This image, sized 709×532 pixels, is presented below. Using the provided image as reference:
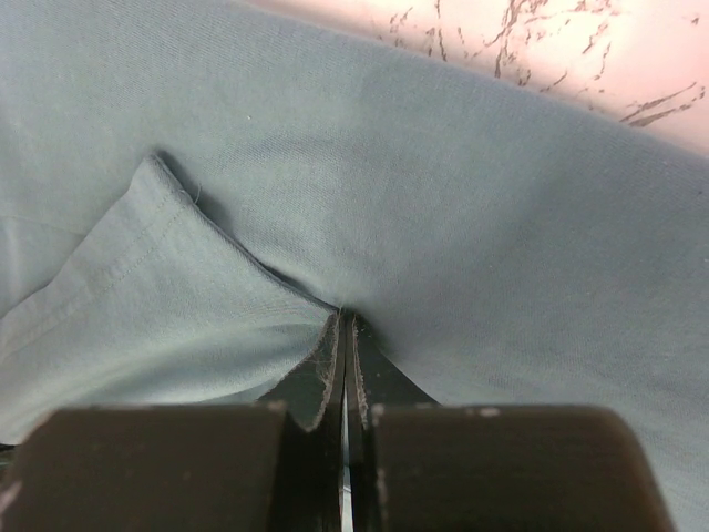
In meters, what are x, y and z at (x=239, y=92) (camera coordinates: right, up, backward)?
(-0.036, 0.056, -0.139)

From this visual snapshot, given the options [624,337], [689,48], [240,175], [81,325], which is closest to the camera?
[689,48]

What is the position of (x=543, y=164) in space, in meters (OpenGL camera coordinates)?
(0.050, 0.027, -0.112)

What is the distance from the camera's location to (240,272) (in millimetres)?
163

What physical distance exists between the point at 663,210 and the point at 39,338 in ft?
0.850

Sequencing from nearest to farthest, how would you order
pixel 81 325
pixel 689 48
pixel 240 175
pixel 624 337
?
pixel 689 48 < pixel 624 337 < pixel 240 175 < pixel 81 325

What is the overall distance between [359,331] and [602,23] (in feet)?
0.320

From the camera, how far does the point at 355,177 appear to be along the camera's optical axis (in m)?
0.135

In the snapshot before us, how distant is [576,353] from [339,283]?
0.079 m

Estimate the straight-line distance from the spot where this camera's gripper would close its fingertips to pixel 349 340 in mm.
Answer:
28

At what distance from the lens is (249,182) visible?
0.150 meters

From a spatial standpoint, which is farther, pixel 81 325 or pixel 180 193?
pixel 81 325

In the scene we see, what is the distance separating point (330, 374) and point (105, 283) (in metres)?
0.142

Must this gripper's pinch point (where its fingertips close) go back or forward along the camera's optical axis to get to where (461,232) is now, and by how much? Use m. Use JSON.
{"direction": "back", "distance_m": 0.020}

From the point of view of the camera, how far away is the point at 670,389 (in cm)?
12.7

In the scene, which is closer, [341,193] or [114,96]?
[341,193]

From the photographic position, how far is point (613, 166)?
10.6cm

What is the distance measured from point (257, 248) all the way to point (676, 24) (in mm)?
132

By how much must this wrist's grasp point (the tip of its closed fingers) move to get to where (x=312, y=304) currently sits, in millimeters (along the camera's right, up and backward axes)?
(-12, 7, -8)

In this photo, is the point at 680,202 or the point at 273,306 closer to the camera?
the point at 680,202

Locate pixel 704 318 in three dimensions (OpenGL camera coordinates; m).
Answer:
(0.092, -0.013, -0.112)

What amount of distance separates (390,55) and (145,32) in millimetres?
85

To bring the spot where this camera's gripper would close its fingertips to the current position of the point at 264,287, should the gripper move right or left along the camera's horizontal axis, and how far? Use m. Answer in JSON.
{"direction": "left", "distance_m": 0.031}

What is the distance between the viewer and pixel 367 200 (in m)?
0.136

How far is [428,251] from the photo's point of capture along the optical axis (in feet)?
0.445

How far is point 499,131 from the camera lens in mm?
113

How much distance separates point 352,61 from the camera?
4.71 inches
